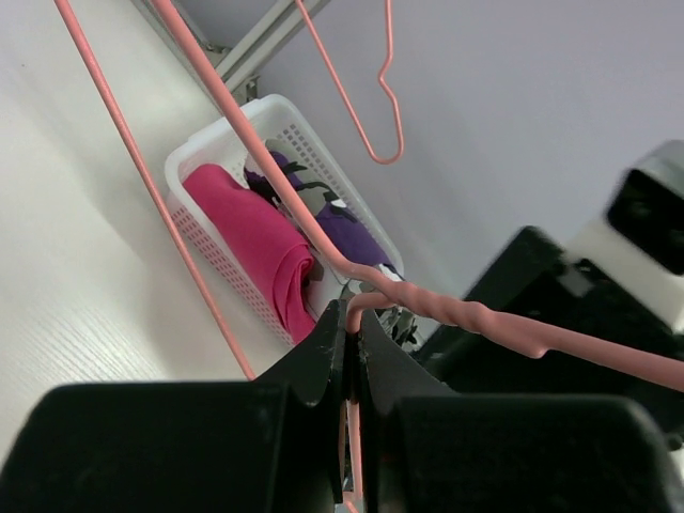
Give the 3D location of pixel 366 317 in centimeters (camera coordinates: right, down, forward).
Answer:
(0.5, 1.8, 12.3)

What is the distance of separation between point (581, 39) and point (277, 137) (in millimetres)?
413

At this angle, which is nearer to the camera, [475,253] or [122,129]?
[122,129]

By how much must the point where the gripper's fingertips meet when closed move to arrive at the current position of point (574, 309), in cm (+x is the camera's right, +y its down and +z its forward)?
(10.1, 0.4, 3.8)

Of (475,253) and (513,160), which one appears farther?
(475,253)

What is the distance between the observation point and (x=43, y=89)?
0.465 m

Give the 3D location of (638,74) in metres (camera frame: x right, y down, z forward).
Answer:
(0.324, -0.203, 0.459)

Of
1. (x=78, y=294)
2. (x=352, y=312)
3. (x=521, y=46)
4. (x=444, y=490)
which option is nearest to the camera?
(x=444, y=490)

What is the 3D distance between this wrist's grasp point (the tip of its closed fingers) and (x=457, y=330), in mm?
65

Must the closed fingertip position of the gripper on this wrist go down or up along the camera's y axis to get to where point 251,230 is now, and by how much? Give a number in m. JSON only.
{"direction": "up", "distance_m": 0.047}

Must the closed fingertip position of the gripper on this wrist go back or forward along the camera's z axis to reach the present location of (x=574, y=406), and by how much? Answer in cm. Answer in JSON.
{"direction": "back", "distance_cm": 11.6}

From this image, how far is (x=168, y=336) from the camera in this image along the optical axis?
0.487 metres

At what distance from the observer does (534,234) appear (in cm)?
19.2

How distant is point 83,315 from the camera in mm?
429

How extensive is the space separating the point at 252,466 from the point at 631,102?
23.18 inches

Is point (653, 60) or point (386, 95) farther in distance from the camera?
point (386, 95)

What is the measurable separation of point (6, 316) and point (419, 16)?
1.814 ft

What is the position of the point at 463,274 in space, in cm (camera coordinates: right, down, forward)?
(19.8, 2.9, 71.4)

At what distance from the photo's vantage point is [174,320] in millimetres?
498

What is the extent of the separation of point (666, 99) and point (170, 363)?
636 mm

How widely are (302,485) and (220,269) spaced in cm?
50.5

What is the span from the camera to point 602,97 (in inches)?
19.07

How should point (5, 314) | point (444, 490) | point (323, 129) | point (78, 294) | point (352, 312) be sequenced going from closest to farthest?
point (444, 490)
point (352, 312)
point (5, 314)
point (78, 294)
point (323, 129)

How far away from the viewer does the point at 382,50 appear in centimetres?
55.4

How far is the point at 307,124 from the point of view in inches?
24.68

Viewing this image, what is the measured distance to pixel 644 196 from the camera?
0.160 m

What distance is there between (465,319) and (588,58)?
1.588ft
